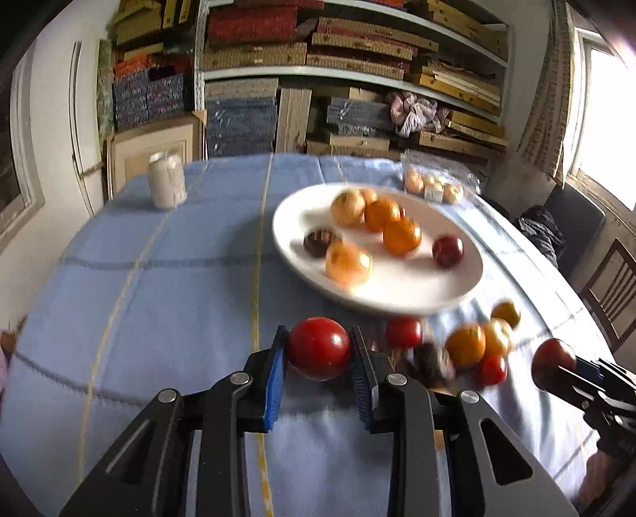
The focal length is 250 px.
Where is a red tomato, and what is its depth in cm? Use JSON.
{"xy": [318, 347], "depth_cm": 9.9}
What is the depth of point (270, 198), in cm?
38.6
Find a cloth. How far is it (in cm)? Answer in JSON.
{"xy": [151, 302], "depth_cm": 20.4}
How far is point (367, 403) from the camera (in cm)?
7.4
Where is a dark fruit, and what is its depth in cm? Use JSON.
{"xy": [449, 246], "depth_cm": 25.5}
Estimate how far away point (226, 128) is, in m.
1.09
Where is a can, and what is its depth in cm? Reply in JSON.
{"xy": [166, 180], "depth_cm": 31.5}
